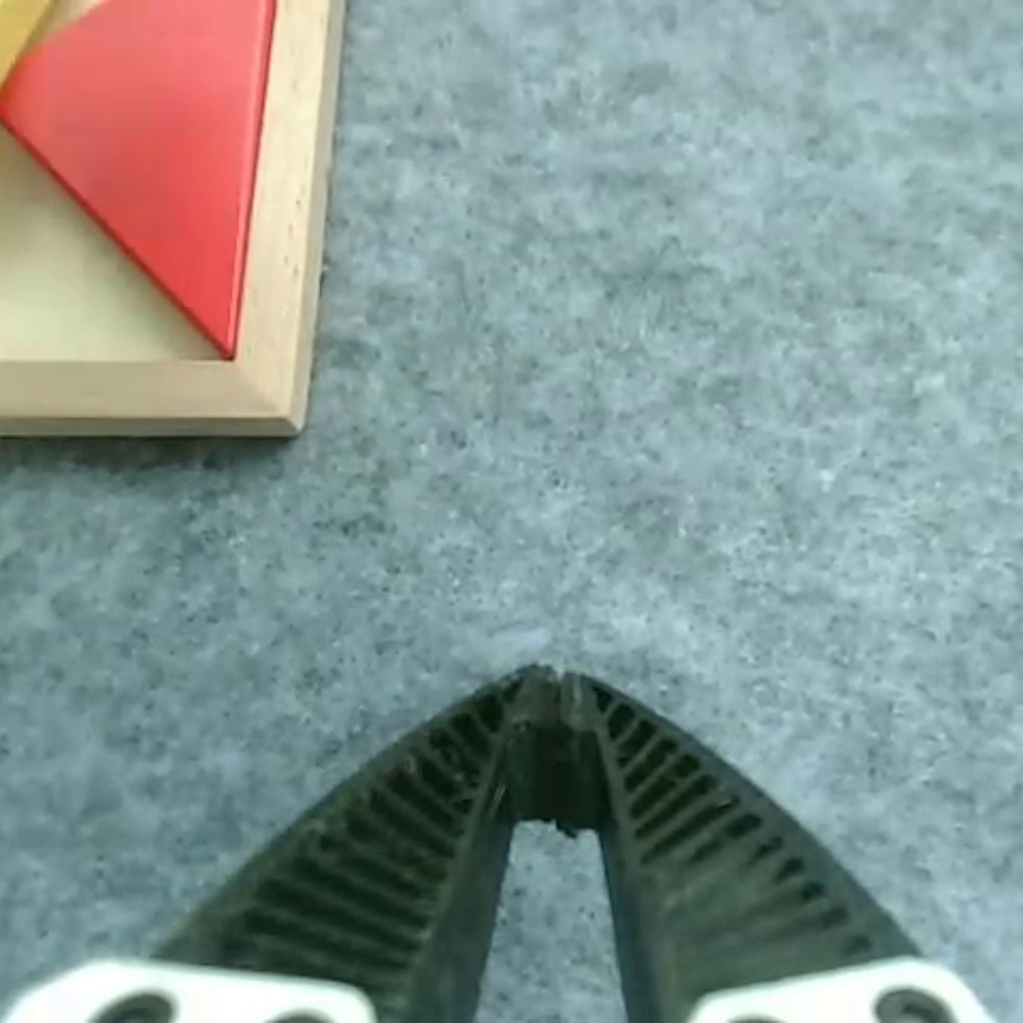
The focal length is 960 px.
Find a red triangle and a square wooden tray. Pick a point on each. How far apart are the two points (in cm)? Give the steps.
Red triangle: pixel (137, 101), depth ~ 16.3 cm
Square wooden tray: pixel (43, 335), depth ~ 16.0 cm
Offset in the image plane ~ 4.3 cm
Depth offset = 16.3 - 16.0 = 0.3 cm
Straight-line distance = sqrt(offset in the image plane**2 + depth offset**2) = sqrt(4.3**2 + 0.3**2) = 4.3 cm
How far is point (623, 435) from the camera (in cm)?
15.8
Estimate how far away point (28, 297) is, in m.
0.162
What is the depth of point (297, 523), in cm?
15.4
